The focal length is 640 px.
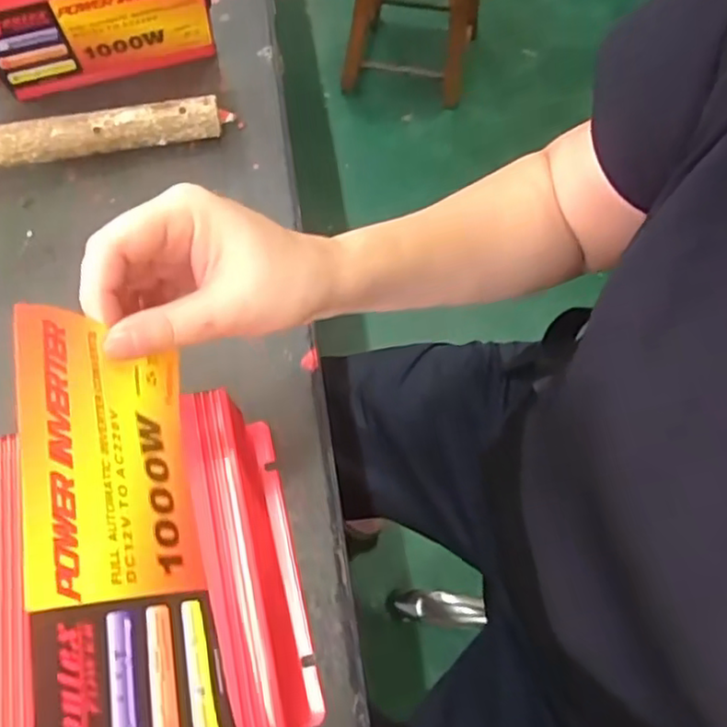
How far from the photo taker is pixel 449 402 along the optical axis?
57.4 centimetres

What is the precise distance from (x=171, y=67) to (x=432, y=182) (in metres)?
0.945

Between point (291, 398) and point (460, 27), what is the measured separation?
130.1 centimetres

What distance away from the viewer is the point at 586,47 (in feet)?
4.849

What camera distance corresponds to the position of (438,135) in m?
1.422

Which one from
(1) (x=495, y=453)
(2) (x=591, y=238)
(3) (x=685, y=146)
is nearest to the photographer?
(3) (x=685, y=146)

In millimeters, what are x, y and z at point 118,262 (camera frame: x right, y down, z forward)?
(-101, -42, 257)

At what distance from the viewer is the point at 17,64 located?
460 mm

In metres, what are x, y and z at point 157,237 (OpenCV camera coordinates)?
(-0.087, -0.053, 0.263)

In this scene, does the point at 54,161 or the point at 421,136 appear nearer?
the point at 54,161

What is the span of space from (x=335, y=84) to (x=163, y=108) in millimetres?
1103

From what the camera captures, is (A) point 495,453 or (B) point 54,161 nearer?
(B) point 54,161

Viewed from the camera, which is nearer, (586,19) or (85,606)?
(85,606)

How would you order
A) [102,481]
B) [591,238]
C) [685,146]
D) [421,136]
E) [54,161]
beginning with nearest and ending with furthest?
[102,481], [685,146], [591,238], [54,161], [421,136]

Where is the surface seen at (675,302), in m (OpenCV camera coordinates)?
(0.120, -0.024, 0.252)

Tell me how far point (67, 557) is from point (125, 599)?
2.6 cm

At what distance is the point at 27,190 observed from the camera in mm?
463

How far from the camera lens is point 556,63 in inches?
57.53

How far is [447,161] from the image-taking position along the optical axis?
1.415 meters

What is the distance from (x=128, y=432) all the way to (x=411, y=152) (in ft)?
4.204

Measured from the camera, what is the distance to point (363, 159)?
1.403 metres

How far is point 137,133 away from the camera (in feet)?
1.510

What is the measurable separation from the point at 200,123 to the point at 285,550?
31.3cm
